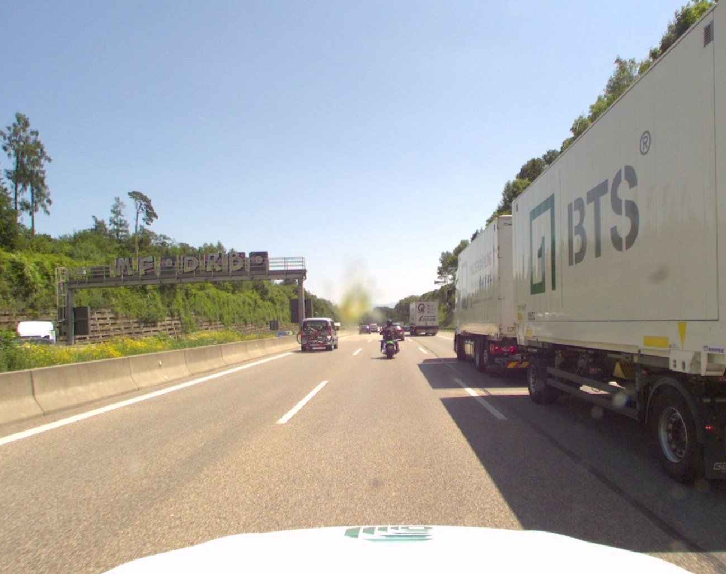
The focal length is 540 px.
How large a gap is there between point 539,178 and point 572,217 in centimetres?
196

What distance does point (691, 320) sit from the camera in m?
4.56

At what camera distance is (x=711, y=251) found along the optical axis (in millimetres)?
4326

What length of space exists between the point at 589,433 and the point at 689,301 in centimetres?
302

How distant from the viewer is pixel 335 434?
7.28 metres

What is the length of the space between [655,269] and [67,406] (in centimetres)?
997

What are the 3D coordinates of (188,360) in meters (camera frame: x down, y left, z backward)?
(2.25, 5.32, -16.71)

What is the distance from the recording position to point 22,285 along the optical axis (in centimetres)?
4561

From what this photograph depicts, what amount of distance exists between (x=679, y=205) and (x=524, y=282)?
558cm

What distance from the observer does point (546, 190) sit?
8.93 m

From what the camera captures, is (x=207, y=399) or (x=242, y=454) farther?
(x=207, y=399)

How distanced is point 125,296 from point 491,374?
5652cm

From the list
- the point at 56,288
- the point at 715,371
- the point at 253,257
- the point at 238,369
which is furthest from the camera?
the point at 56,288

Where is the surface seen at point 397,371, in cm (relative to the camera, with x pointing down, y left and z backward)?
(259, -109, -1644)

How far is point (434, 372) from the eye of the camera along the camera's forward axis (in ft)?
52.7

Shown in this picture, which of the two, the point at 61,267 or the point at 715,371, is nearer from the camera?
the point at 715,371

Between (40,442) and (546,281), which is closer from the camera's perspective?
(40,442)

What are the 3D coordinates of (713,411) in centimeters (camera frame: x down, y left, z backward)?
(101, -288, -429)

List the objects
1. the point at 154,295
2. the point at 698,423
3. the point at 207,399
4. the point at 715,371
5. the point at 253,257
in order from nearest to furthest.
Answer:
the point at 715,371, the point at 698,423, the point at 207,399, the point at 253,257, the point at 154,295

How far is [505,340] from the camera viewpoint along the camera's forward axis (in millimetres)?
12647

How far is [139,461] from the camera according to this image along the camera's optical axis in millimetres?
6140

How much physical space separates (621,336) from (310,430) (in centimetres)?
426

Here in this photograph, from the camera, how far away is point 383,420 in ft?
27.2
